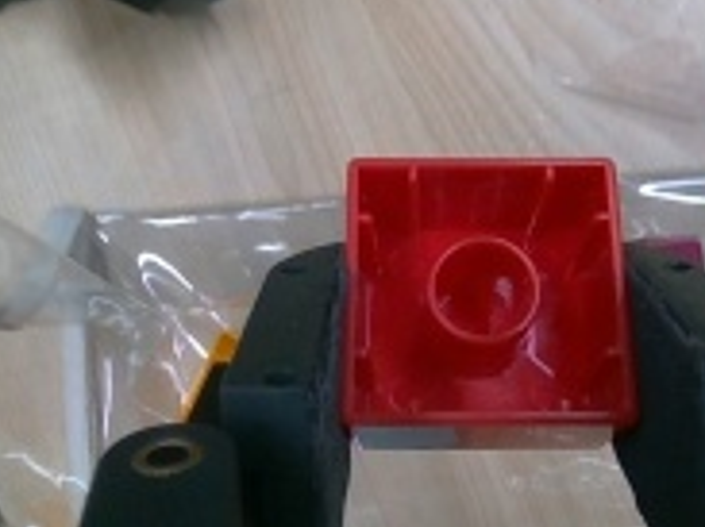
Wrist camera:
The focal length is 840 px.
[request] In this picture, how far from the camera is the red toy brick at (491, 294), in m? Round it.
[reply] Depth: 0.10 metres.
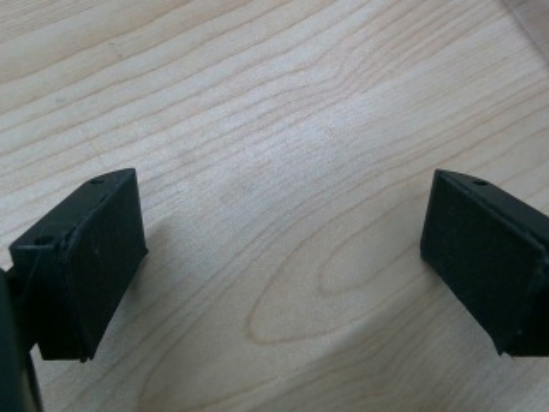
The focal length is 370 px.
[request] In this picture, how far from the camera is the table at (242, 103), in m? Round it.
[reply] Depth: 0.12 metres.
